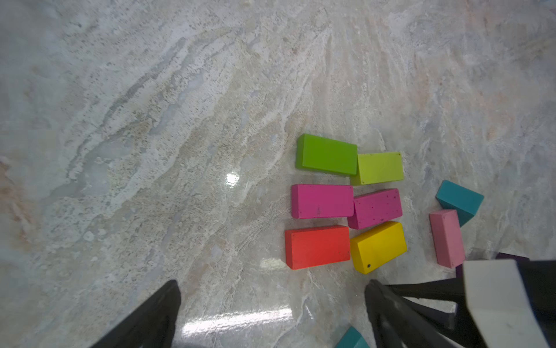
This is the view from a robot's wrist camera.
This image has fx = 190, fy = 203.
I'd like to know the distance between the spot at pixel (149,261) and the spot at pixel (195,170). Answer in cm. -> Just about 7.2 centimetres.
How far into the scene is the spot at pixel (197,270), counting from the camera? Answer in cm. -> Somewhere near 15.5 centimetres.
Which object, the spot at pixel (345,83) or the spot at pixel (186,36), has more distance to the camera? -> I'd go with the spot at pixel (345,83).
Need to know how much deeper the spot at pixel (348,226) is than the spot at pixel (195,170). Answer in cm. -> 4.4 centimetres behind.
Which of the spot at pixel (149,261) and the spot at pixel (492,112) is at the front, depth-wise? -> the spot at pixel (149,261)
